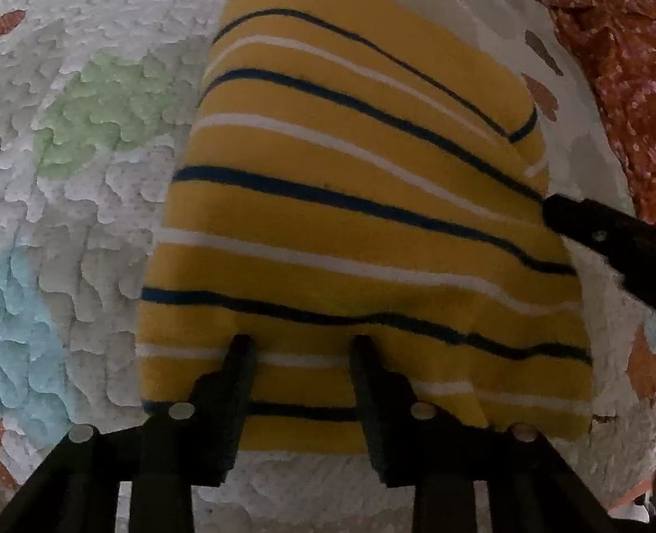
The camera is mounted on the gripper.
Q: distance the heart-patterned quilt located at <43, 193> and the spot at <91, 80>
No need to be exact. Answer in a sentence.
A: The 3D distance between the heart-patterned quilt located at <43, 193> and the spot at <91, 80> comes to 8 cm.
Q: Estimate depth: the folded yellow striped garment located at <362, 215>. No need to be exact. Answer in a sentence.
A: The depth of the folded yellow striped garment located at <362, 215> is 11 cm.
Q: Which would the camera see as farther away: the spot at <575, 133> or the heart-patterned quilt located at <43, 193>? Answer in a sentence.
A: Comparing how far the spot at <575, 133> and the heart-patterned quilt located at <43, 193> are from the camera, the farther is the spot at <575, 133>.
